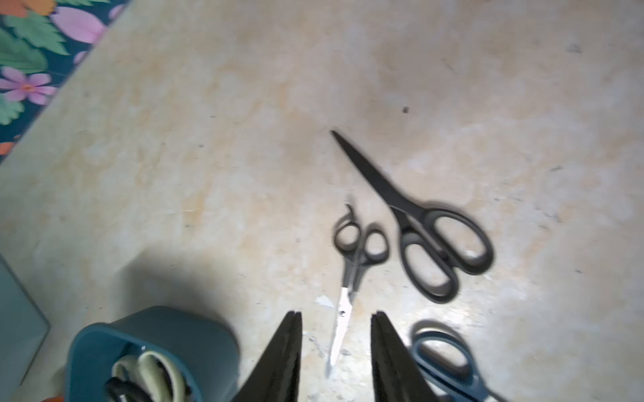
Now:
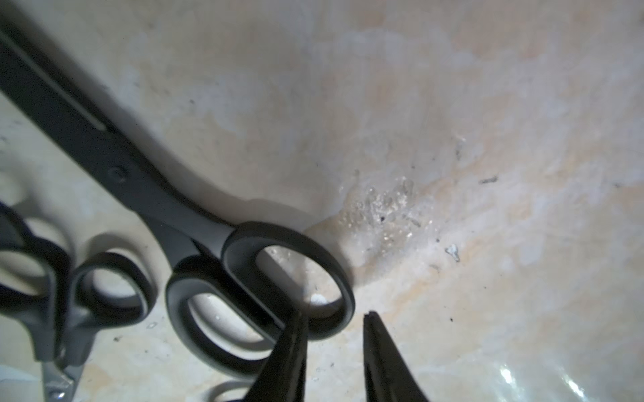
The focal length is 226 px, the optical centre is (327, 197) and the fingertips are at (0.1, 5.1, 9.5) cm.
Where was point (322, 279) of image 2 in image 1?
[470, 238]
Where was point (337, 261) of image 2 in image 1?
[477, 226]
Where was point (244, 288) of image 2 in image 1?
[431, 241]
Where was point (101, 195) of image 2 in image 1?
[374, 205]
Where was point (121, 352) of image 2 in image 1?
[371, 290]
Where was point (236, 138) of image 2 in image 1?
[422, 174]
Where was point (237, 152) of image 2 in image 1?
[423, 179]
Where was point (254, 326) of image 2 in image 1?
[439, 262]
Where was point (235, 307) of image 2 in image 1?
[429, 251]
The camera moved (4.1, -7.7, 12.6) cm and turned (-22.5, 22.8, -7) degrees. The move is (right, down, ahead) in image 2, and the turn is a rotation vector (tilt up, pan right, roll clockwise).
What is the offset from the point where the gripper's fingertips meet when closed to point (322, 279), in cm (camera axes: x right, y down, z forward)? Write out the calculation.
Match in image 1: (470, 238)
Lens distortion: small
Corrected for the turn = (470, 238) rotated by (22.5, -22.8, 7) degrees = (364, 157)
Shift in y = 157 - 279 = -122 px
Pixels from centre = 157 - 197 = -40 px
Depth = (focal length · move down - pixels from centre · move ahead) / shift = (226 · (-7.7) - (-40) · 12.6) / (-122) = (-1740.2 - (-504)) / (-122) = -1236.2 / (-122) = 10.1 cm
Right of the camera ≈ -0.2 cm
Down from the camera ≈ 3.4 cm
Offset = (right, down, depth) - fingertips = (-0.2, 3.4, 10.1) - (0.1, 5.1, 9.5) = (-0.3, -1.7, 0.6) cm
Would the fingertips close on that exact spot? maybe
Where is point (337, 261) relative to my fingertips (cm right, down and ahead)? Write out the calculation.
Match in image 1: (477, 226)
Lens distortion: small
Corrected for the turn = (477, 226) rotated by (22.5, -22.8, 7) degrees = (372, 148)
Shift in y = 148 - 261 = -113 px
Pixels from centre = 148 - 197 = -49 px
Depth = (focal length · move down - pixels from centre · move ahead) / shift = (226 · (-7.7) - (-49) · 12.6) / (-113) = (-1740.2 - (-617.4)) / (-113) = -1122.8 / (-113) = 9.9 cm
Right of the camera ≈ 0.5 cm
Down from the camera ≈ 2.6 cm
Offset = (right, down, depth) - fingertips = (0.5, 2.6, 9.9) - (0.1, 5.1, 9.5) = (0.4, -2.5, 0.4) cm
Would the fingertips close on that exact spot? no
